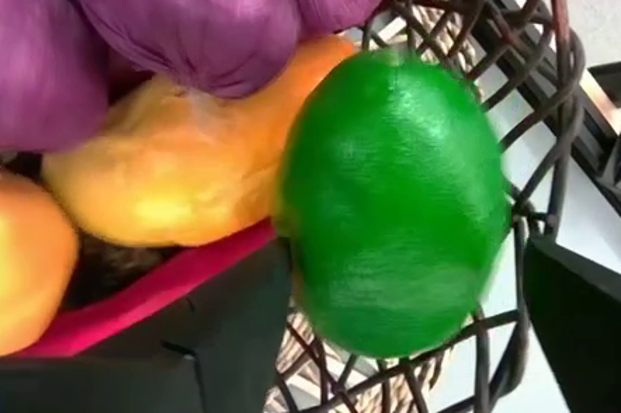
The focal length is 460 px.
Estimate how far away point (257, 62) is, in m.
0.109
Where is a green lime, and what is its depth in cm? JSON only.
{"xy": [398, 201], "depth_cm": 10.3}
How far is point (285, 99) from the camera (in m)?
0.138
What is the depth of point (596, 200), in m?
0.270
